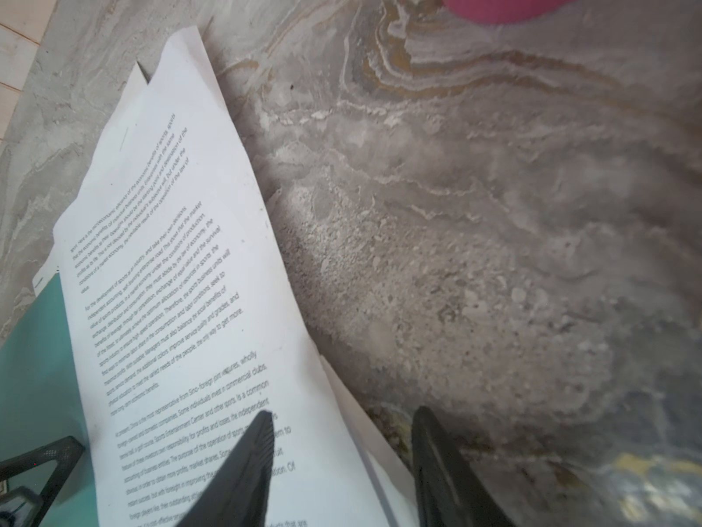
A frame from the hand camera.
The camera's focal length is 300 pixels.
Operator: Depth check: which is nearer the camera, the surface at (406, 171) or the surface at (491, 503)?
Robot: The surface at (491, 503) is closer to the camera.
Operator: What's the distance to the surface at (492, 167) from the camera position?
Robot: That's 9.3 cm.
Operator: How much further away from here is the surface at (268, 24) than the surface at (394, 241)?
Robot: The gap is 3.0 cm.
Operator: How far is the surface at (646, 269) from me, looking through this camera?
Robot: I'd estimate 7.7 cm.
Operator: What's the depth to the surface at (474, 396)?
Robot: Looks like 9.3 cm.
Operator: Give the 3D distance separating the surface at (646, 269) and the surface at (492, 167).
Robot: I'd say 4.4 cm.
